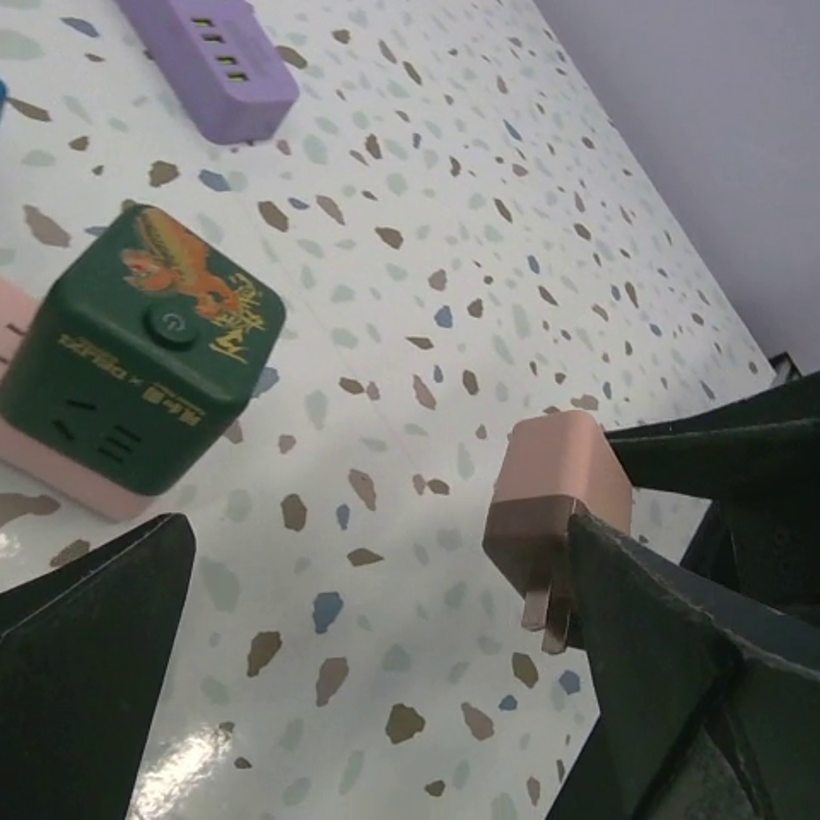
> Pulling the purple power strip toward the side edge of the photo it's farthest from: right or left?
right
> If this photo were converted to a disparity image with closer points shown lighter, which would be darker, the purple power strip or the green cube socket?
the purple power strip
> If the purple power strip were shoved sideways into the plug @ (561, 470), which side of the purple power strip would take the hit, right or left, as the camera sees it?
right
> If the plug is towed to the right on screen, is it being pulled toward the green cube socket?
no
